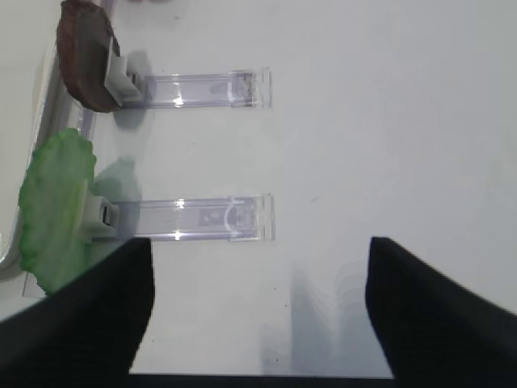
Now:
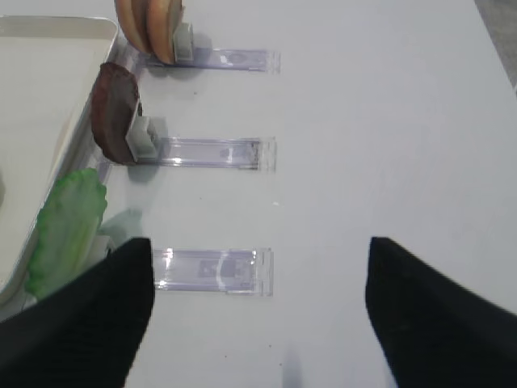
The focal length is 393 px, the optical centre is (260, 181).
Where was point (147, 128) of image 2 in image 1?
[126, 70]
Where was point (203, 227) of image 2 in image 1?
[199, 174]
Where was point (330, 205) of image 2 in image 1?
[332, 141]
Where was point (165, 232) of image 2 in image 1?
[161, 182]
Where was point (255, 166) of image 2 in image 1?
[249, 103]
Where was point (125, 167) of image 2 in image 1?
[110, 113]
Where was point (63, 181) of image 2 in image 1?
[40, 151]
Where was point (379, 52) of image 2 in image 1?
out of view
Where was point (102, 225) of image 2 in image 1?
[96, 179]
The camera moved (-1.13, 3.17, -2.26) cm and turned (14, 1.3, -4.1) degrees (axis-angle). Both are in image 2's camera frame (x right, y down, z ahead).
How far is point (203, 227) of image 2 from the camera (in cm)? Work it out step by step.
Match in image 1: (199, 174)
Lens distortion: small
Without the rotation = (199, 174) rotated by (-14, -1.3, 4.1) degrees = (185, 267)
Shift in y = 267 − 227 = 40 px
Pixels from centre = 267 − 181 = 86 px
Depth = (focal length × move down − pixels from centre × move ahead) ÷ shift = (393 × 3.17 − 86 × (-2.26)) ÷ 40 = (1245.81 − (-194.36)) ÷ 40 = 1440.17 ÷ 40 = 36.0 cm
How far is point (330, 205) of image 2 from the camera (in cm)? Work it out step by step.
Match in image 1: (332, 141)
Lens distortion: small
Without the rotation = (332, 141) rotated by (-14, -1.3, 4.1) degrees = (322, 242)
Shift in y = 242 − 205 = 37 px
Pixels from centre = 242 − 181 = 61 px
Depth = (focal length × move down − pixels from centre × move ahead) ÷ shift = (393 × 3.17 − 61 × (-2.26)) ÷ 37 = (1245.81 − (-137.86)) ÷ 37 = 1383.67 ÷ 37 = 37.4 cm
